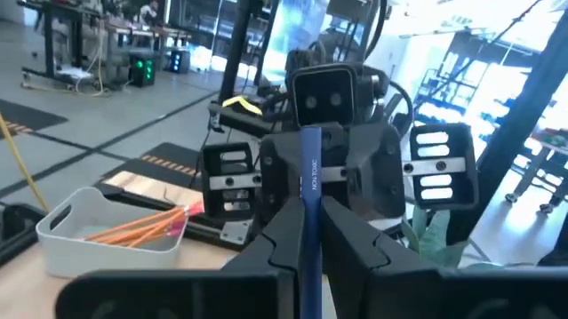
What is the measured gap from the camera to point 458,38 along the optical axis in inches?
171.75

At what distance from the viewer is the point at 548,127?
3.888 metres

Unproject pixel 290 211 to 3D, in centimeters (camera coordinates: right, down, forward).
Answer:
(0.2, 1.7, 9.1)

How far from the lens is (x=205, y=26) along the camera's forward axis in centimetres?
515.7

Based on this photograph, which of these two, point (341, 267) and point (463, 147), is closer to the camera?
point (341, 267)

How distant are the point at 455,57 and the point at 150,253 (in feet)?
17.211

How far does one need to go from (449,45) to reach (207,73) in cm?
418.2

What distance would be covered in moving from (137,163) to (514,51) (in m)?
5.167

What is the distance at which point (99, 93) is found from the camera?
12.585 ft

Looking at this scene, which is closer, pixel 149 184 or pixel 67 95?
pixel 149 184

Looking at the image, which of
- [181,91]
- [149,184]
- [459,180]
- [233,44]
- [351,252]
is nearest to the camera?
[351,252]

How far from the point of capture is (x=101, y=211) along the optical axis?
20.85 inches

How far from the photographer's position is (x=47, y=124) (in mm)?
2673

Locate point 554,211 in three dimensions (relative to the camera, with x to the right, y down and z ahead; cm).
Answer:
(388.4, 74.2, 405.9)

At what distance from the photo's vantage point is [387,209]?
0.172 m

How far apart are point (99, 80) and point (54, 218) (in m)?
4.317

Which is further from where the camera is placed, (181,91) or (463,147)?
(181,91)

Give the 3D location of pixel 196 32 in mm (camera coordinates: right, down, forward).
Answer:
(-1571, -2293, 5190)

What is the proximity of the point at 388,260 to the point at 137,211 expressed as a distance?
1.877 feet

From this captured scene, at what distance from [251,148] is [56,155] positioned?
8.926ft

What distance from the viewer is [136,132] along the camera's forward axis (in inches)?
120.57

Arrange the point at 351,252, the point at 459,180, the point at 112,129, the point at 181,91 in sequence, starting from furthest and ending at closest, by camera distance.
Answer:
1. the point at 181,91
2. the point at 112,129
3. the point at 459,180
4. the point at 351,252

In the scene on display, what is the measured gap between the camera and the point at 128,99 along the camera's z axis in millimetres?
3959
